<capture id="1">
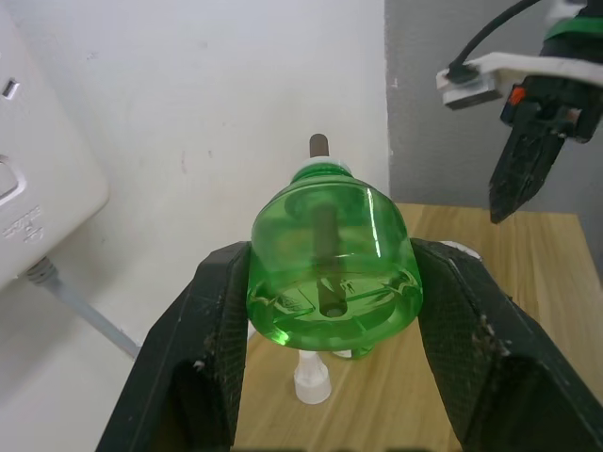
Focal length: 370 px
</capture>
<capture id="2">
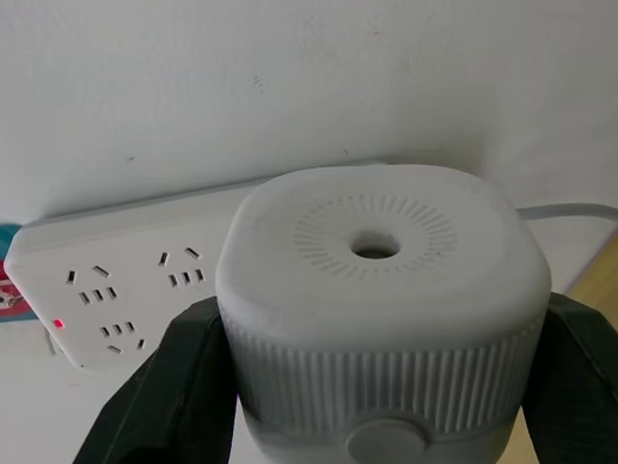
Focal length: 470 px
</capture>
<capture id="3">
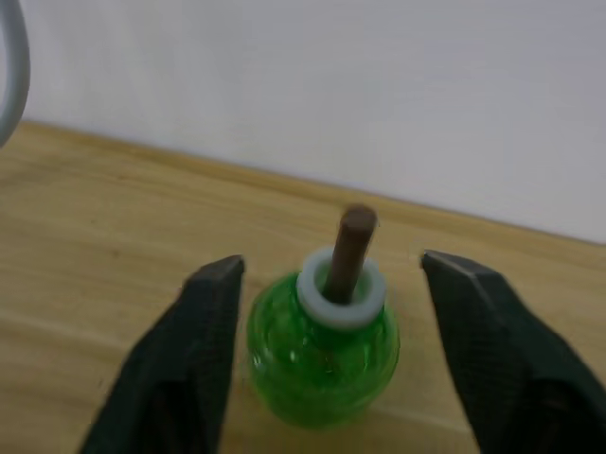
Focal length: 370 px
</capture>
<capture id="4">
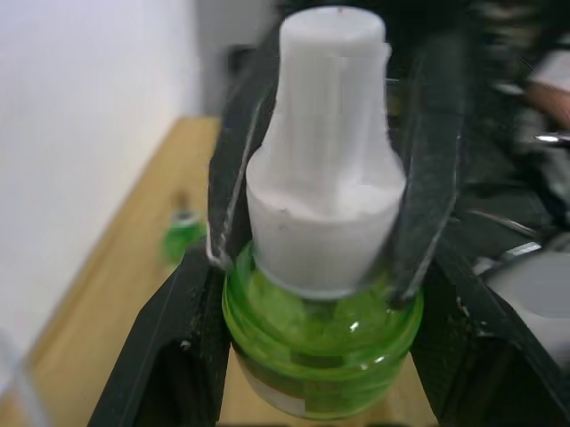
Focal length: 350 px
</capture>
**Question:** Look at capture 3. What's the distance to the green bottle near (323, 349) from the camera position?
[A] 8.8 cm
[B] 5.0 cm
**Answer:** A

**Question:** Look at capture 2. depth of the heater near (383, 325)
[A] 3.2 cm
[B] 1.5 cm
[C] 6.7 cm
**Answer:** C

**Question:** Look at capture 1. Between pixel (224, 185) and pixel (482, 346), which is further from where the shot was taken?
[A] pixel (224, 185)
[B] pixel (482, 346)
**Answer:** A

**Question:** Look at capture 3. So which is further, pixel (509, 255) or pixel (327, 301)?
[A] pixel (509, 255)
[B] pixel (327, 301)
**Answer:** A

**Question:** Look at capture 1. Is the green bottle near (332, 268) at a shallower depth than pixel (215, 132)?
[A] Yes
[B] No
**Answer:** A

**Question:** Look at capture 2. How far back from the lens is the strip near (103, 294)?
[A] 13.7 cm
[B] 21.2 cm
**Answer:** B

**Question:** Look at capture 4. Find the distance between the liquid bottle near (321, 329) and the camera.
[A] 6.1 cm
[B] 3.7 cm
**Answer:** A

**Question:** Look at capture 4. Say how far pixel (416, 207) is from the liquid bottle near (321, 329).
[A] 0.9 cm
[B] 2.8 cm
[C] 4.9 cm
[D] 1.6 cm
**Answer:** B

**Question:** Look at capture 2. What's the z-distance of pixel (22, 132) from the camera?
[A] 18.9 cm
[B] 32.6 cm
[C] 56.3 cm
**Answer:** A

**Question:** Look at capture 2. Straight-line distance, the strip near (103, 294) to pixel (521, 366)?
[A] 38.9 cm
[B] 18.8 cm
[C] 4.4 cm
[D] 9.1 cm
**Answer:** B

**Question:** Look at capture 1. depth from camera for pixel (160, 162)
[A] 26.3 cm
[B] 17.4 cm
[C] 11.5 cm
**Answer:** A

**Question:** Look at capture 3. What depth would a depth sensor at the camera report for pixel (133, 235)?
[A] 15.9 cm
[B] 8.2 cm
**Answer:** A

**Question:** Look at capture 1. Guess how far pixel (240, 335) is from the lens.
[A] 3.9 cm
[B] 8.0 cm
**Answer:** B

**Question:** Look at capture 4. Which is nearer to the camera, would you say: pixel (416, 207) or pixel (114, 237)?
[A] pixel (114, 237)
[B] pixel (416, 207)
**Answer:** B

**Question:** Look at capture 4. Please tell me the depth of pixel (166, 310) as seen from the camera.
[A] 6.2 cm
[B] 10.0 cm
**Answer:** A

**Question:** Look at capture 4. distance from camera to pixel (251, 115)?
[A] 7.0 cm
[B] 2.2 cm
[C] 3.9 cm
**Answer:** A

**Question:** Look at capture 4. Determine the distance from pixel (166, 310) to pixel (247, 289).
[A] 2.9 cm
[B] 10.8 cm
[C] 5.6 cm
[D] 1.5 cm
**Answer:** D

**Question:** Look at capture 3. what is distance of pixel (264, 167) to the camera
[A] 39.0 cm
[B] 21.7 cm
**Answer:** B

